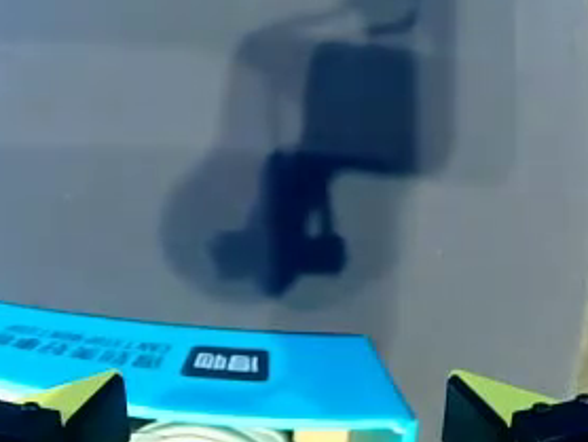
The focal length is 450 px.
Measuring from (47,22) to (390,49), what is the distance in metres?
0.306

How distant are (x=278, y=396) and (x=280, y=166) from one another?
0.588 feet

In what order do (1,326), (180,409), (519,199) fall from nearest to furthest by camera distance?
(180,409) → (1,326) → (519,199)

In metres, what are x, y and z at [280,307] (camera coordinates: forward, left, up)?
(0.360, 0.011, -0.071)

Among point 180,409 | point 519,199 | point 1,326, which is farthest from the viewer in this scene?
point 519,199

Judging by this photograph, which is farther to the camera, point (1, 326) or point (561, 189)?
point (561, 189)

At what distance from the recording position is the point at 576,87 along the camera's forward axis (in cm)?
35.8

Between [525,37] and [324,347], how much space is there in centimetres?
33.0

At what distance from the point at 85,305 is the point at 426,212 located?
30.0 cm

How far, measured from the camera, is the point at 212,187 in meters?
0.350

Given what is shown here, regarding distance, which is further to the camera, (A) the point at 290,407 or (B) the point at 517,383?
(B) the point at 517,383

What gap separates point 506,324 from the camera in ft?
1.217

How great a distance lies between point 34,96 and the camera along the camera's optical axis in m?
0.337

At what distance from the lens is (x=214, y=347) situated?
1.043ft

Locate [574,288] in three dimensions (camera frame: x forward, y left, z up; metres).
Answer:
(0.373, -0.274, -0.068)

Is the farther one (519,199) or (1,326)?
(519,199)

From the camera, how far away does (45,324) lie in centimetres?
31.7

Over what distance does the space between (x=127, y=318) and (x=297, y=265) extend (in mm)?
151

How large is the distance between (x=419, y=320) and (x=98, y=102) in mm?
329

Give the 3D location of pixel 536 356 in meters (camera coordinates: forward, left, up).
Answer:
(0.376, -0.235, -0.133)

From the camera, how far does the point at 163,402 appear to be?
0.737ft

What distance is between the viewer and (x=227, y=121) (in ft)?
1.138

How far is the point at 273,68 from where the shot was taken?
345 mm
